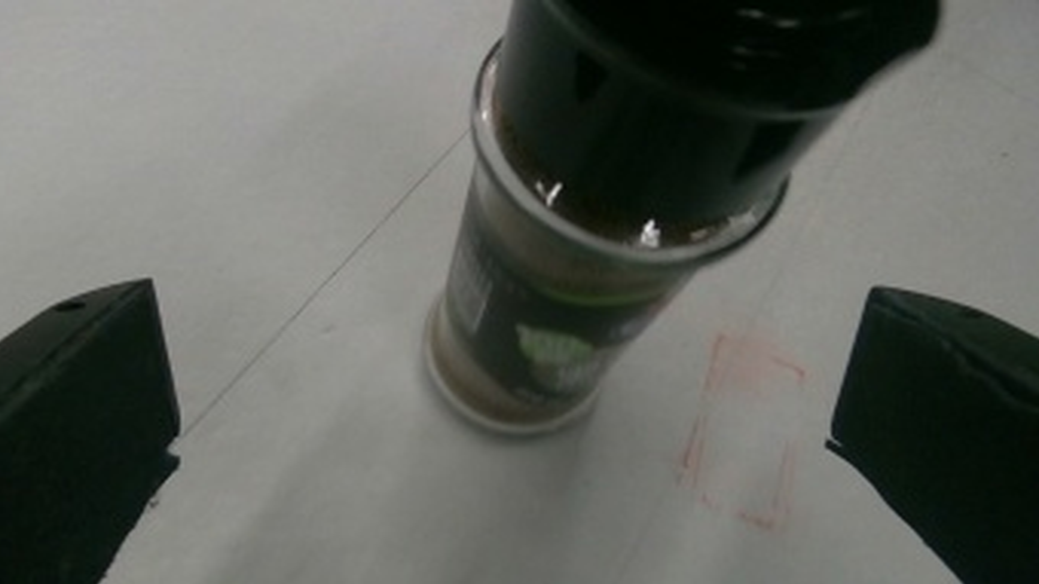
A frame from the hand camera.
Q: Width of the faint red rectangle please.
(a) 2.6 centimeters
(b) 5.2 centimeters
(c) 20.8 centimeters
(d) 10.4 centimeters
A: a
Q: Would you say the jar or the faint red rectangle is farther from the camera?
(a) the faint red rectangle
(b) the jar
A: a
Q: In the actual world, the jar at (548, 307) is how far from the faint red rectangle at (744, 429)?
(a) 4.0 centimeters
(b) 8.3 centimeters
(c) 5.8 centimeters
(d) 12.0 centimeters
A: b
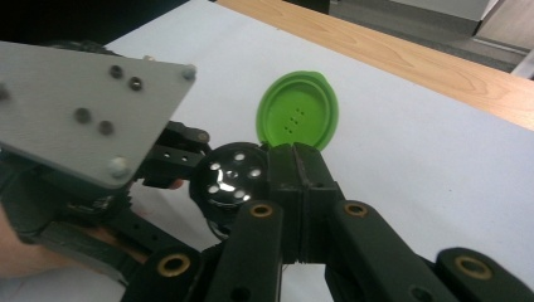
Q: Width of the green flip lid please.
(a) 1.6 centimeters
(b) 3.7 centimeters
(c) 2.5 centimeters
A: b
